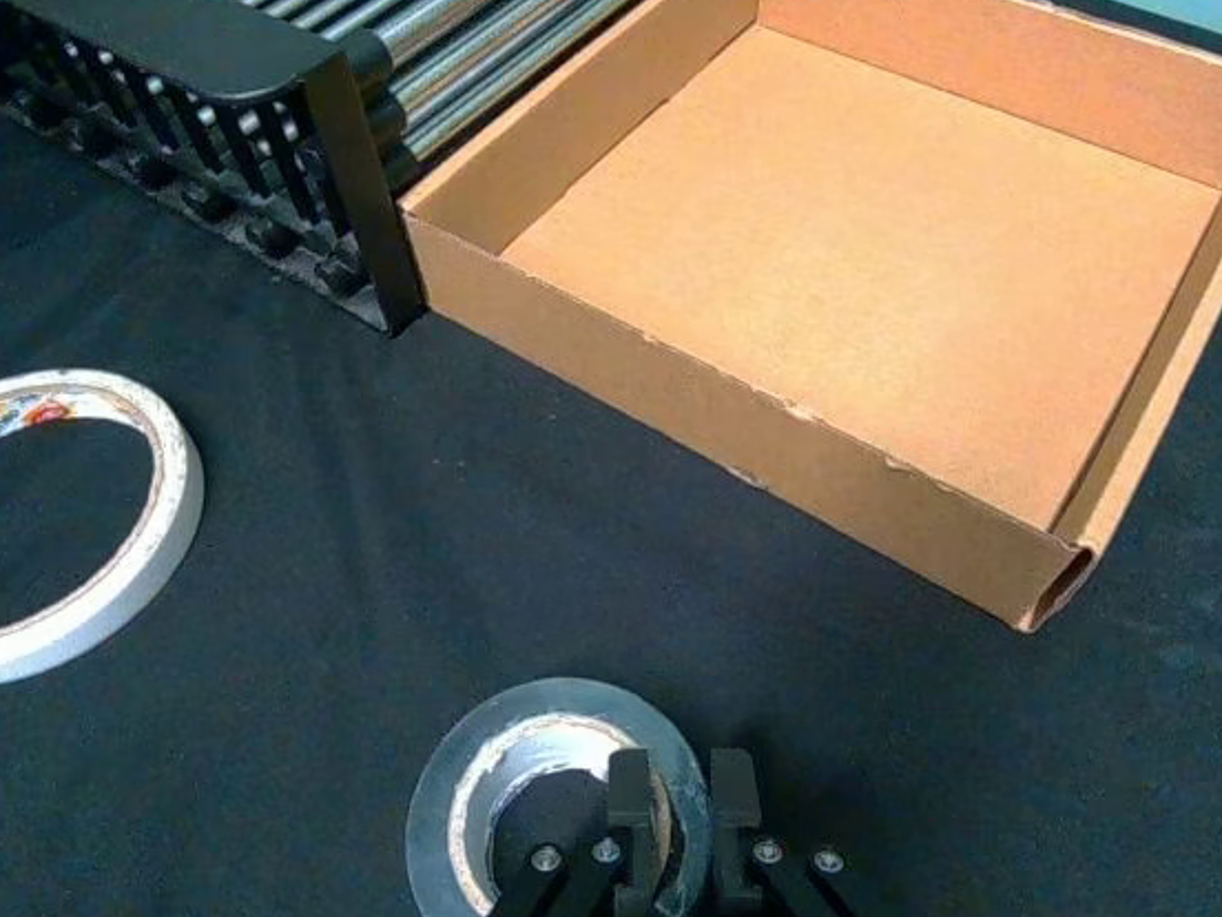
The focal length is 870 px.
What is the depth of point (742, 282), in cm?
27.6
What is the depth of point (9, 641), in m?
0.205
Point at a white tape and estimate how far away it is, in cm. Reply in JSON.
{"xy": [27, 647], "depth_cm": 20.6}
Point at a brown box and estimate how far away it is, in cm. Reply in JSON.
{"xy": [893, 233], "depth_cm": 28.8}
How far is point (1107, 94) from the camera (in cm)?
29.7
